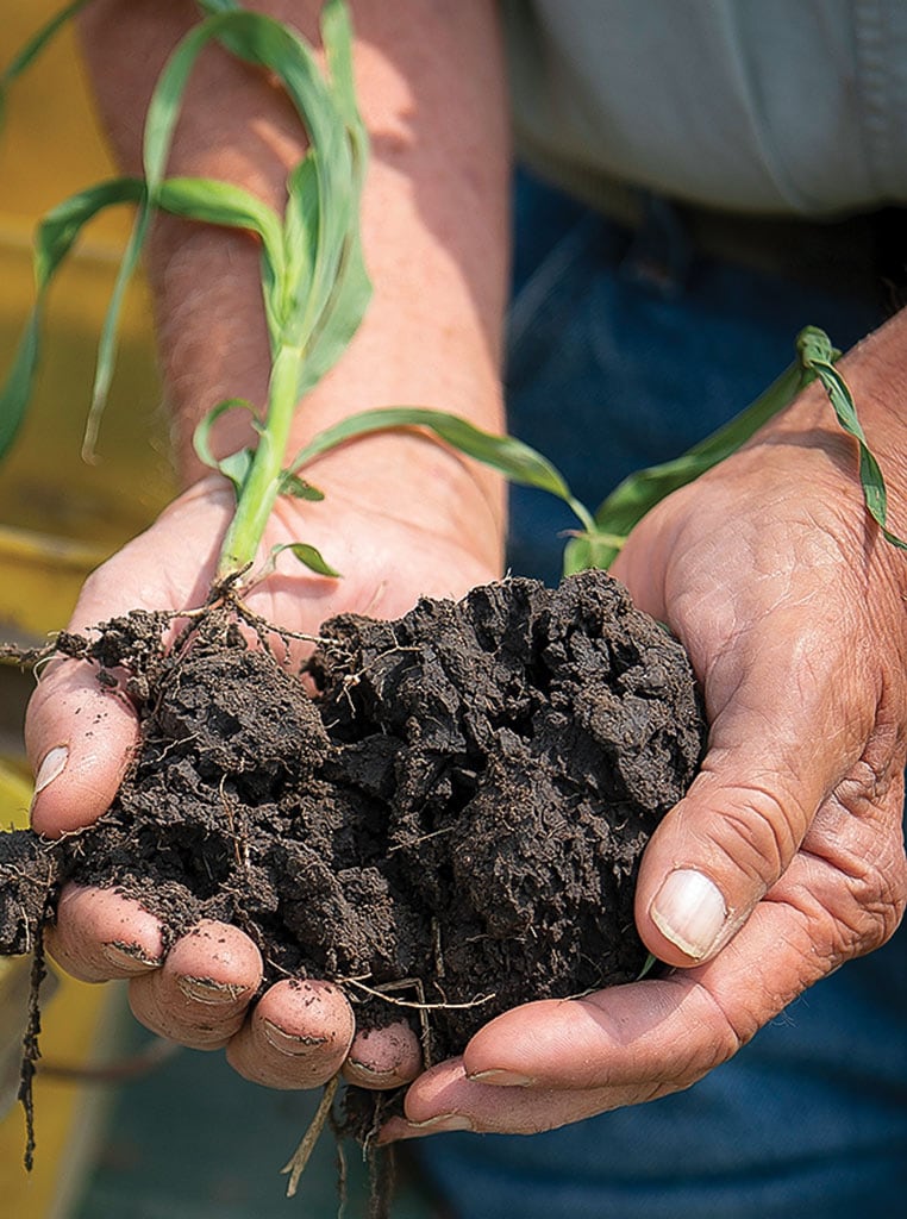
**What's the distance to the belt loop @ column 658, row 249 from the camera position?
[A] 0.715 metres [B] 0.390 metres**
A

